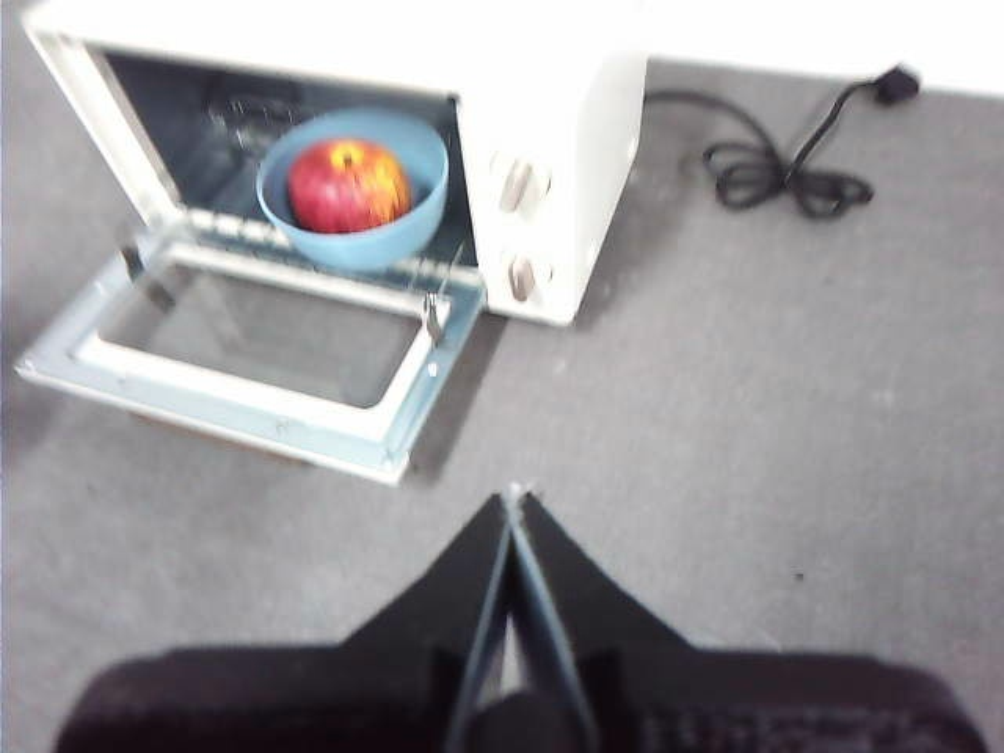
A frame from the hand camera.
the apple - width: 7.4 cm
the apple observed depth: 42.2 cm
